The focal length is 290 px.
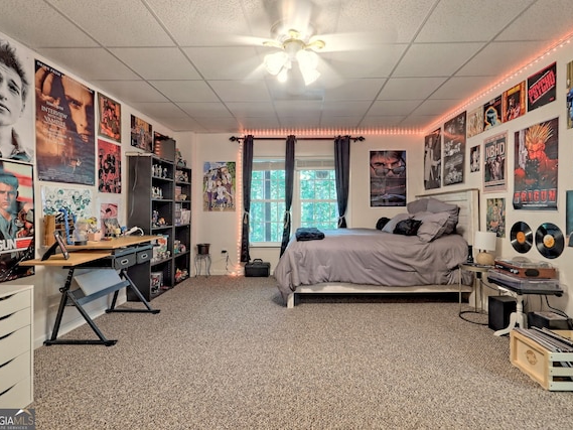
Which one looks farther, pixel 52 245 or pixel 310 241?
pixel 310 241

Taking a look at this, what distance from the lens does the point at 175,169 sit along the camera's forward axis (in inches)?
172

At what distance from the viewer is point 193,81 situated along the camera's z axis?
299 cm

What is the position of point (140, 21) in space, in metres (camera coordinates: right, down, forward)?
(-1.01, -1.35, 2.05)

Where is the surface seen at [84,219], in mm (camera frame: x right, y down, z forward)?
(-1924, 37, 2814)

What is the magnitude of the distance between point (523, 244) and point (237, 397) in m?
2.79

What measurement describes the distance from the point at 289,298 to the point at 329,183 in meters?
2.53

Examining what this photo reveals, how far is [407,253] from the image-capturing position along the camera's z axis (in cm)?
322

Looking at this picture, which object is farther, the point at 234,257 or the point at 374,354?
the point at 234,257

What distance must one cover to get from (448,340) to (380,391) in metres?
1.03

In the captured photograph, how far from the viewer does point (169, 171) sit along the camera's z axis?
440cm

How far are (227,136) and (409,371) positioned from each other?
4372mm

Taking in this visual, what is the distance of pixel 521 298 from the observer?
90.6 inches

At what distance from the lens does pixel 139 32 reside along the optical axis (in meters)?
2.18

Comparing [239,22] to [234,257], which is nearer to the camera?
[239,22]

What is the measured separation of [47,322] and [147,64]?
95.6 inches

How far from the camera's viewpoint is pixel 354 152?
5.02 metres

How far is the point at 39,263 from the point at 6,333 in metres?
0.73

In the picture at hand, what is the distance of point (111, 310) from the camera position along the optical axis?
3.23 m

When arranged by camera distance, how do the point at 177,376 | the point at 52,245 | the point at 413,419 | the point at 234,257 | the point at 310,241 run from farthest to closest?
1. the point at 234,257
2. the point at 310,241
3. the point at 52,245
4. the point at 177,376
5. the point at 413,419

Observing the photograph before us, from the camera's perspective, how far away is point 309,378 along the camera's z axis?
1.89 m

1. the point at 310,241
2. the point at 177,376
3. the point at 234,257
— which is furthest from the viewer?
the point at 234,257

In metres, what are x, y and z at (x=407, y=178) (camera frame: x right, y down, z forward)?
(2.10, -0.63, 4.99)
